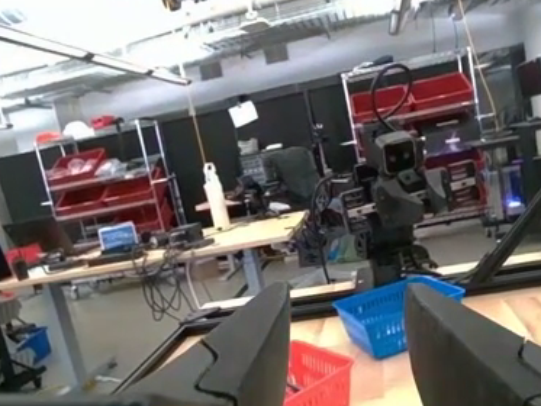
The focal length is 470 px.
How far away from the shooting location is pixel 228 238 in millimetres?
2250

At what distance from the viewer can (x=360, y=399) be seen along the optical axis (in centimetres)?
49.7

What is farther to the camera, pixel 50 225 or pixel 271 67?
pixel 271 67

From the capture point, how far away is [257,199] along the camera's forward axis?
2.953m

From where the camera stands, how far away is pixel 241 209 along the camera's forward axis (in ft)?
10.003

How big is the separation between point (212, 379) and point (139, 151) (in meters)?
4.379

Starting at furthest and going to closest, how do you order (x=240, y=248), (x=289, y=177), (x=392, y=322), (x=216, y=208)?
(x=289, y=177)
(x=216, y=208)
(x=240, y=248)
(x=392, y=322)

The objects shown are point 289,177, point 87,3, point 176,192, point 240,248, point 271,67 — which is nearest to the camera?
point 240,248

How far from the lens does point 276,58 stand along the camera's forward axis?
4.453 m

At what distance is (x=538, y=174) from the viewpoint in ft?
10.912

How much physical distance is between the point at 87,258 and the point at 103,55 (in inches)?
79.38

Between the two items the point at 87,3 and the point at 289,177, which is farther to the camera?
the point at 87,3

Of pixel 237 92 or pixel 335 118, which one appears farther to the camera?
pixel 237 92

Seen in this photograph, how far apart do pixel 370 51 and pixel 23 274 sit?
3386 mm

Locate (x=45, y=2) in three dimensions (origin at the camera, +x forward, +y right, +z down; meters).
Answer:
(3.372, -1.523, -1.364)

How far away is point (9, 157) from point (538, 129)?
14.557 ft

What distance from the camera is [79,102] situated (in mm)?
4659

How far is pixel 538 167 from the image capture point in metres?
3.330

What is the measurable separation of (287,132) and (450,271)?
332.3 cm

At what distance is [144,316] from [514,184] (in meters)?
3.076

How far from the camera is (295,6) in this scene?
14.008 feet

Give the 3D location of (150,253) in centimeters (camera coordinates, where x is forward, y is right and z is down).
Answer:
(226.0, -56.5, 23.9)

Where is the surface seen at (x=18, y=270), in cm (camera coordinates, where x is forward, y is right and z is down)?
(238.6, -123.7, 33.5)
